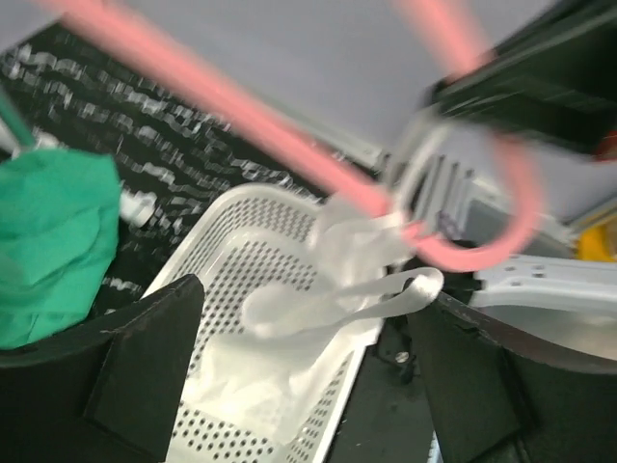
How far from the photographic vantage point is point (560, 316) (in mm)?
608

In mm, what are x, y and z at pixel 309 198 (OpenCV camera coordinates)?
(0, -60, 618)

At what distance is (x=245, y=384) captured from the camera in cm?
46.1

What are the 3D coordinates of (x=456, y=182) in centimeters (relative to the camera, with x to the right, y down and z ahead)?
(27.4, -9.8, 70.1)

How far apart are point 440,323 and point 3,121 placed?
55.9cm

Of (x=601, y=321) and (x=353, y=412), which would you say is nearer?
(x=353, y=412)

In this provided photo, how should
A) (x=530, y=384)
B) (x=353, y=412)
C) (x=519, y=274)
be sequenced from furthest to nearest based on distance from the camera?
1. (x=353, y=412)
2. (x=519, y=274)
3. (x=530, y=384)

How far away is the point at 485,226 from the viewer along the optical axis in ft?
2.199

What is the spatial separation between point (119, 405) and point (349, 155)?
648 millimetres

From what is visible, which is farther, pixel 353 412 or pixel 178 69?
pixel 353 412

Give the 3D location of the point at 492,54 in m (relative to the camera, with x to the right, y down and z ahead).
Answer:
(0.091, -0.091, 0.187)

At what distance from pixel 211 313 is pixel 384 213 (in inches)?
13.20

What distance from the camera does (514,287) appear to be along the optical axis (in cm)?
41.6

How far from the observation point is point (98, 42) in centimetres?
67.9

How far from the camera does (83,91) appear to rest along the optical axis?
2.041ft

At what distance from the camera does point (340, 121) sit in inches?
28.80

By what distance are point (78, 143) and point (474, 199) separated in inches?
26.69

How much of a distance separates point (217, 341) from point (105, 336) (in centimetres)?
41.9

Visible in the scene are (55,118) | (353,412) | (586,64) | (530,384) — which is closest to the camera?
(530,384)

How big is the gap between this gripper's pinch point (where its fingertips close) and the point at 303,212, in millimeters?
370

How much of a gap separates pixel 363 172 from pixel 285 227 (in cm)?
21.4

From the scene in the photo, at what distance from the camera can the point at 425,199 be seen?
668 mm

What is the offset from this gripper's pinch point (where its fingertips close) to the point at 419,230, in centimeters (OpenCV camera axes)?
(7.5, -2.3, 9.9)

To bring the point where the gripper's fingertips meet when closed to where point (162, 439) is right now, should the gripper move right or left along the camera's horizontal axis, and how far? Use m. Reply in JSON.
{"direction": "left", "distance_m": 0.041}

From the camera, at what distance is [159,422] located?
0.105 m

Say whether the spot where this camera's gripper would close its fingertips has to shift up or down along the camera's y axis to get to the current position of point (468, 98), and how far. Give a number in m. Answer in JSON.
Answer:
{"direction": "up", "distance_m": 0.087}

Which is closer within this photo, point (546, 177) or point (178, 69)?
point (178, 69)
